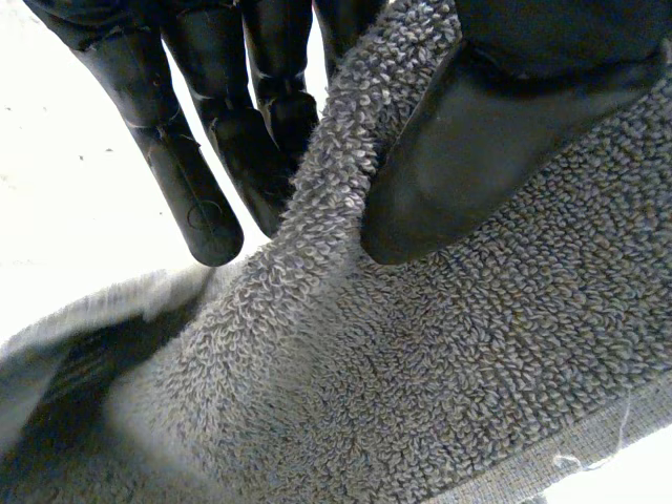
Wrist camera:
Of the spot at pixel (x=63, y=264) and the spot at pixel (x=160, y=228), the one nearer the lens is the spot at pixel (x=63, y=264).
Of the spot at pixel (x=167, y=228) and the spot at pixel (x=19, y=57), the one nearer the lens is the spot at pixel (x=19, y=57).
Of the spot at pixel (x=139, y=189) and the spot at pixel (x=28, y=234), the one nearer the lens is the spot at pixel (x=28, y=234).
The range from the camera to the spot at pixel (x=70, y=187) is 57 cm.
The distance separating the spot at pixel (x=160, y=228) and the spot at pixel (x=139, y=189) is roughly 7 cm.
Between the spot at pixel (x=167, y=228) and the spot at pixel (x=28, y=234), the distance is 19 cm.
